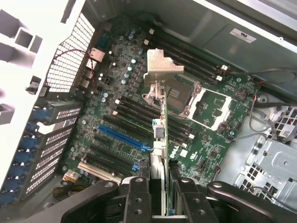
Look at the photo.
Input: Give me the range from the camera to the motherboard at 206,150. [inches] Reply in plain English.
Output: From the lens, the motherboard at 206,150 is about 13.8 in away.
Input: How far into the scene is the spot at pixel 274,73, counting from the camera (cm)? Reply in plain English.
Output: The distance between the lens and the spot at pixel 274,73 is 28.2 cm.
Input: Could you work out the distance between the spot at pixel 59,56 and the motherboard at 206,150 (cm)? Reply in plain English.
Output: A string stretched from the spot at pixel 59,56 to the motherboard at 206,150 would measure 29.4 cm.
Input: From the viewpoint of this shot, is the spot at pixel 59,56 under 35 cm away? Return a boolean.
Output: True
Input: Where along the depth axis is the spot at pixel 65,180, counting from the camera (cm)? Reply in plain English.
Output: The spot at pixel 65,180 appears at a camera distance of 33.2 cm.
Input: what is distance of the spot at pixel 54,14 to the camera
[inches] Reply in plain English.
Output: Measured from the camera, the spot at pixel 54,14 is 7.9 in away.
